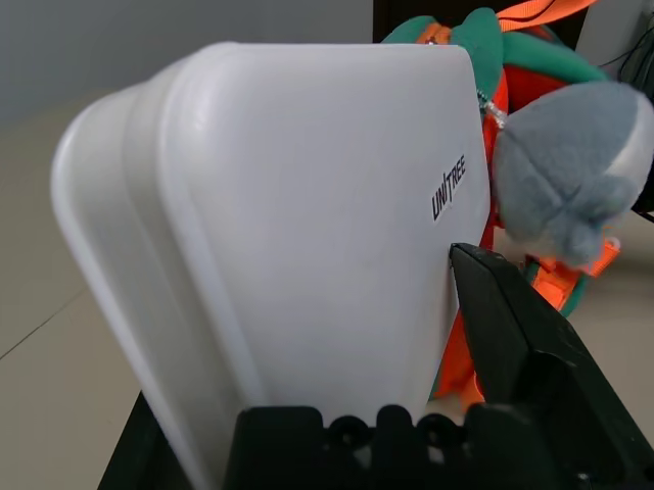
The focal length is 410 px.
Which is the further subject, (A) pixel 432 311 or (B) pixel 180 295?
(A) pixel 432 311

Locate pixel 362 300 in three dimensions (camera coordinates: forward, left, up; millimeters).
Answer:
(83, -7, -11)

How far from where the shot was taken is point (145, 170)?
0.184ft

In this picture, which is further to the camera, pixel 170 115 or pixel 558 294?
pixel 558 294

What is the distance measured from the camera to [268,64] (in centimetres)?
6.6

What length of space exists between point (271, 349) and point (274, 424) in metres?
0.011

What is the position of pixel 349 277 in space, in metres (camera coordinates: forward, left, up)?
(0.080, -0.005, -0.006)

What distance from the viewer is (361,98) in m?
0.090

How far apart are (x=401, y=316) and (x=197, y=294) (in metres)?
0.054

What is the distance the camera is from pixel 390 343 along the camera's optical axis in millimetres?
93

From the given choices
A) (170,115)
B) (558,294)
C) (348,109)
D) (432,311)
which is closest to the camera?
(170,115)

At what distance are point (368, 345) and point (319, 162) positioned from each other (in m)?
0.039

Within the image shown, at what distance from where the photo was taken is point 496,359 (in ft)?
0.288

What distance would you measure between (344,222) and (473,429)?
0.042m

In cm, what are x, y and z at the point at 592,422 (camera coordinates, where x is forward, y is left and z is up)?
(6.5, -4.3, -2.8)

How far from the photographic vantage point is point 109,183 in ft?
0.197

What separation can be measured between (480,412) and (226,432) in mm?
42

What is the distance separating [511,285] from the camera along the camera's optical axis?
0.092m

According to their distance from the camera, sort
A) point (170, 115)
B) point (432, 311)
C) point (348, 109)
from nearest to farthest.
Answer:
point (170, 115)
point (348, 109)
point (432, 311)

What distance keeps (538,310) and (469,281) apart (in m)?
0.028

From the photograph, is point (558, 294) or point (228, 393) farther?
point (558, 294)

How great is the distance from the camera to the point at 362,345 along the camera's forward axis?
0.083 m

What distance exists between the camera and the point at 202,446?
0.232ft
